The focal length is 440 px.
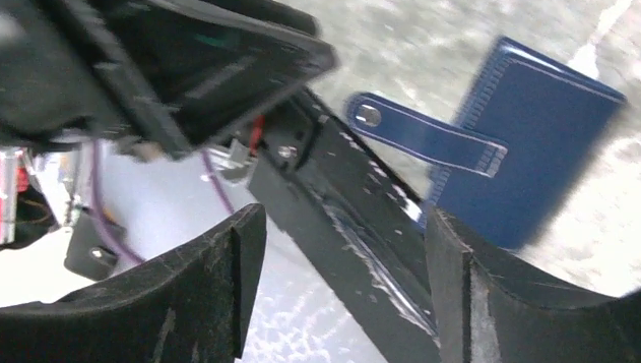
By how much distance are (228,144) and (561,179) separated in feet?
1.086

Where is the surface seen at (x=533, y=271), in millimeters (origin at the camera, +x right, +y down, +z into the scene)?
(43, 18, 85)

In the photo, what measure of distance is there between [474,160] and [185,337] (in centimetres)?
16.7

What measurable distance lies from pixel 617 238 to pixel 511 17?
0.139 m

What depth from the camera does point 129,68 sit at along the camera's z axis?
169 millimetres

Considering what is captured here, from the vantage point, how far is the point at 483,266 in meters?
0.089

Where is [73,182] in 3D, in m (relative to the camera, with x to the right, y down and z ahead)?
(-0.451, 0.001, 0.852)

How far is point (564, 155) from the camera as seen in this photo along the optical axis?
0.723 feet

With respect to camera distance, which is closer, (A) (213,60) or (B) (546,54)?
(A) (213,60)

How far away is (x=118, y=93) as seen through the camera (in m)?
0.176

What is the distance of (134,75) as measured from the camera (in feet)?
0.562

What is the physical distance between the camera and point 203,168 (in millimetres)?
510

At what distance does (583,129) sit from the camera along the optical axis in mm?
215

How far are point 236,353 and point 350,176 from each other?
0.240m

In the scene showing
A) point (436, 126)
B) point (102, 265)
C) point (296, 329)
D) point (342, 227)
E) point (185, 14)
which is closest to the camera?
point (185, 14)

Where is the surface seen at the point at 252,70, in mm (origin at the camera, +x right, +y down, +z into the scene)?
(-29, -48, 190)

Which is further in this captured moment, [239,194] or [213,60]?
[239,194]

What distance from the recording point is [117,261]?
705mm

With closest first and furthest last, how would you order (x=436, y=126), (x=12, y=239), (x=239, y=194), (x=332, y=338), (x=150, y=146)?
(x=150, y=146) < (x=436, y=126) < (x=332, y=338) < (x=239, y=194) < (x=12, y=239)

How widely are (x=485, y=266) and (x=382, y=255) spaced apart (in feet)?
0.839

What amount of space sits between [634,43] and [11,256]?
60.14 inches

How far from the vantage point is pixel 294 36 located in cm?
18.8

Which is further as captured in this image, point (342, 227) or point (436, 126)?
point (342, 227)
